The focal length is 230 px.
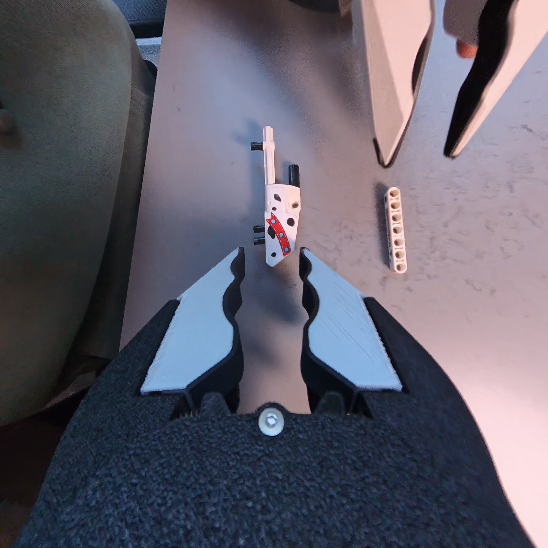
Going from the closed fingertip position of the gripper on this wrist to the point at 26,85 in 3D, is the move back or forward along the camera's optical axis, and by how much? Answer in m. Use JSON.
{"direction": "back", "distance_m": 0.037}

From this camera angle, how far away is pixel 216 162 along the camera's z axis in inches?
6.90

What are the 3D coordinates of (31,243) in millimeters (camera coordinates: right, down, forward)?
(-131, -17, 124)

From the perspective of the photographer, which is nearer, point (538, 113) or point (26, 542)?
point (26, 542)

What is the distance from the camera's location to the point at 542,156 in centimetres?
14.4

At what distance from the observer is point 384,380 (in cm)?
6.4

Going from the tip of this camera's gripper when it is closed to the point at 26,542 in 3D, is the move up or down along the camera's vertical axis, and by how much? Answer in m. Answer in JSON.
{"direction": "down", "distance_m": 0.060}

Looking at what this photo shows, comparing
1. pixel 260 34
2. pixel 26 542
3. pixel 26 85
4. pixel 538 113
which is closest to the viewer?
pixel 26 542

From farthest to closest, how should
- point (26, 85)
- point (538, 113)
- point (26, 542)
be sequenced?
point (538, 113), point (26, 85), point (26, 542)

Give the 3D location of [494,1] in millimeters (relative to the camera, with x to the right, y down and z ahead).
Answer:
(81, -101, 85)

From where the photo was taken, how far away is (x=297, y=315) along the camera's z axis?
0.162 meters

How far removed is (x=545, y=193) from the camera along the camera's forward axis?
143 millimetres

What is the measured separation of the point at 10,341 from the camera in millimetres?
132

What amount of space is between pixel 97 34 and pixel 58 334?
0.640 feet

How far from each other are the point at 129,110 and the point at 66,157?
0.257 feet

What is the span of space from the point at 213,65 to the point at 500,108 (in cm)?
20.3

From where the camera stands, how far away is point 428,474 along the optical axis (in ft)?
0.145

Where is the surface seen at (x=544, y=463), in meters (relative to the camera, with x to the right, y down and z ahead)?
(0.160, 0.112, 0.136)

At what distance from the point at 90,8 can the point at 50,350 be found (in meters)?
0.220

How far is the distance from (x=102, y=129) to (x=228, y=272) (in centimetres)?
13.0

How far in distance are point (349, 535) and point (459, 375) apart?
0.498 feet

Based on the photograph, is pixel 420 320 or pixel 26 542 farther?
pixel 420 320

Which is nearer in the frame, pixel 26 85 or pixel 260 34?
pixel 26 85

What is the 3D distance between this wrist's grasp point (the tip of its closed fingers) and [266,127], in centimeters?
8.5

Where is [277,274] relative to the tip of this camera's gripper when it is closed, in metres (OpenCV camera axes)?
(0.003, 0.015, 0.012)

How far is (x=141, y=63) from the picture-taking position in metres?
0.194

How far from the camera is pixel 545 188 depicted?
0.469 feet
